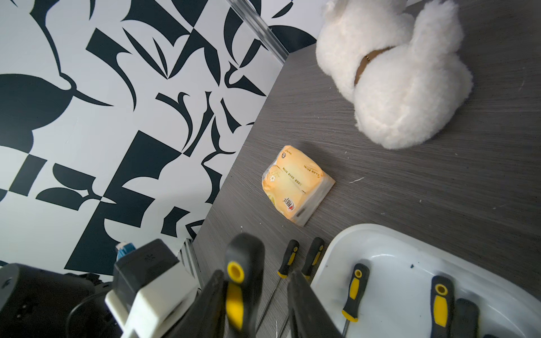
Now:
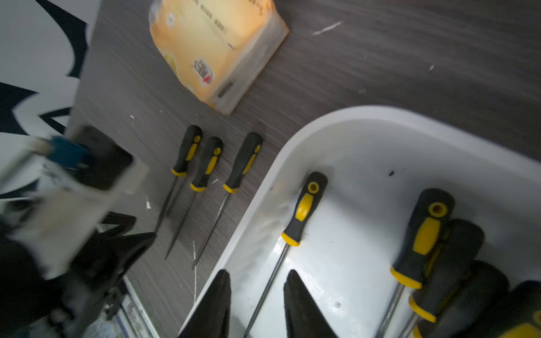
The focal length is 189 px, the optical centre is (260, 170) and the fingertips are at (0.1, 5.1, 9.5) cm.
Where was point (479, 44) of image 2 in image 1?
[443, 189]
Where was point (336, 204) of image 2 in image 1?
[379, 289]
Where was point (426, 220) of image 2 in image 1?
[436, 298]
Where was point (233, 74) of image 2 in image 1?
[304, 205]
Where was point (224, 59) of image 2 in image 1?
[300, 197]
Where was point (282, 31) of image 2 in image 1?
[331, 182]
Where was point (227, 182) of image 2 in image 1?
[301, 270]
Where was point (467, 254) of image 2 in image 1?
[471, 323]
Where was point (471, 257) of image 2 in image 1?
[474, 325]
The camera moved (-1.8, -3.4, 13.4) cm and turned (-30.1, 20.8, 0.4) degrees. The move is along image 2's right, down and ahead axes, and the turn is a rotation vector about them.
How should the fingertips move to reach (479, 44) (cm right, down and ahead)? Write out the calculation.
In image 1: (443, 189)
Lens distortion: small
Without the rotation = (443, 189) rotated by (30.1, -20.8, -0.4) degrees = (349, 90)
Parallax in x = 349 − 479 = -130 px
Pixels from centre = 349 − 260 = 89 px
Depth = (focal length × move right − pixels from centre × move ahead) ÷ parallax = (189 × (-1.8) − 89 × 13.4) ÷ (-130) = (-340.2 − 1192.6) ÷ (-130) = -1532.8 ÷ (-130) = 11.8 cm
Right of the camera ≈ 13.7 cm
Down from the camera ≈ -7.3 cm
Offset = (right, down, depth) − fingertips = (13.7, -7.3, 11.8) − (0.1, 5.1, 9.5) = (13.6, -12.4, 2.3) cm
Would the fingertips close on that exact spot? no
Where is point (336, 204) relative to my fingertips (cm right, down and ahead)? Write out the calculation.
In image 1: (379, 289)
Lens distortion: small
Without the rotation = (379, 289) rotated by (30.1, -20.8, -0.4) degrees = (288, 169)
Parallax in x = 288 − 336 = -48 px
Pixels from centre = 288 − 260 = 28 px
Depth = (focal length × move right − pixels from centre × move ahead) ÷ parallax = (189 × (-1.8) − 28 × 13.4) ÷ (-48) = (-340.2 − 375.2) ÷ (-48) = -715.4 ÷ (-48) = 14.9 cm
Right of the camera ≈ 6.0 cm
Down from the camera ≈ 2.5 cm
Offset = (right, down, depth) − fingertips = (6.0, 2.5, 14.9) − (0.1, 5.1, 9.5) = (5.9, -2.6, 5.4) cm
Would the fingertips close on that exact spot? no
